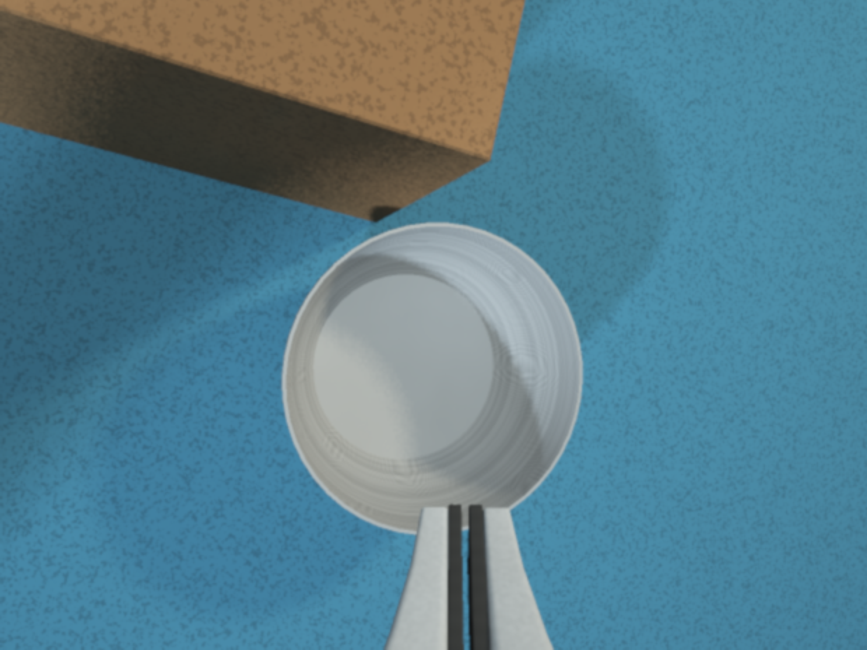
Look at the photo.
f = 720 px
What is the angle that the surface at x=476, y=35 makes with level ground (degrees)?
0

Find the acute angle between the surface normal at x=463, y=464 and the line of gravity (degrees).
66

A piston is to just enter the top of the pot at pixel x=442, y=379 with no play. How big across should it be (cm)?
13.3

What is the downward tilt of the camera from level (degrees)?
74

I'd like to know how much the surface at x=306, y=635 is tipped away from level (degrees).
0

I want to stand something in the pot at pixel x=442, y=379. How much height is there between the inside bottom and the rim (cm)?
6.4

